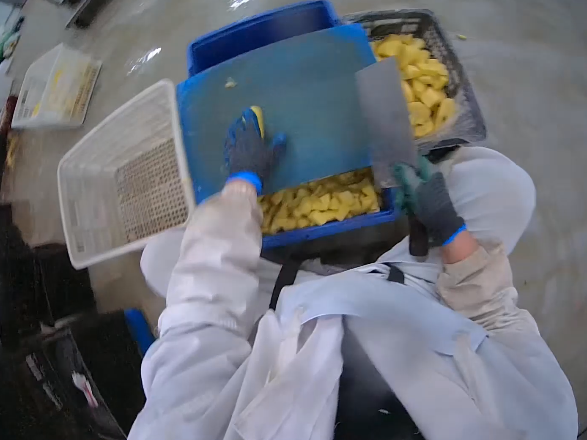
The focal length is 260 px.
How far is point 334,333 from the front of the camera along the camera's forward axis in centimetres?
20.2

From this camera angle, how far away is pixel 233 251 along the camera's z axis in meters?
0.317

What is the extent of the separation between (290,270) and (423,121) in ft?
1.755

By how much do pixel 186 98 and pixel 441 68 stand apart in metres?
0.674

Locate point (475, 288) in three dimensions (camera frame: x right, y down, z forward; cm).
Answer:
(23.9, 8.7, 27.3)

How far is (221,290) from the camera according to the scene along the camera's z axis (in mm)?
277

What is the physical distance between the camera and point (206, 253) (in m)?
0.300

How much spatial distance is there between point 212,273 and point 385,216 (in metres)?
0.380

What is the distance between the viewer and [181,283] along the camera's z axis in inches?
10.94

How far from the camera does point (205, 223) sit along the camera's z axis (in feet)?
1.075

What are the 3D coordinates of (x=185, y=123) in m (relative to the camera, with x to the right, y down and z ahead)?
(-0.255, -0.231, 0.548)

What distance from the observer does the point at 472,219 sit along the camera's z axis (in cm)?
31.0

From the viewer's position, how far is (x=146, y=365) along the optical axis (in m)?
0.194

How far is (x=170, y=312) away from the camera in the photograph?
26.3 cm

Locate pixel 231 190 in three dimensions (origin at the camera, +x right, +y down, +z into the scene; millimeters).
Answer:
(-93, -44, 381)

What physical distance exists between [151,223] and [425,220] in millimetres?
923

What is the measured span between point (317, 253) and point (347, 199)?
0.132 m
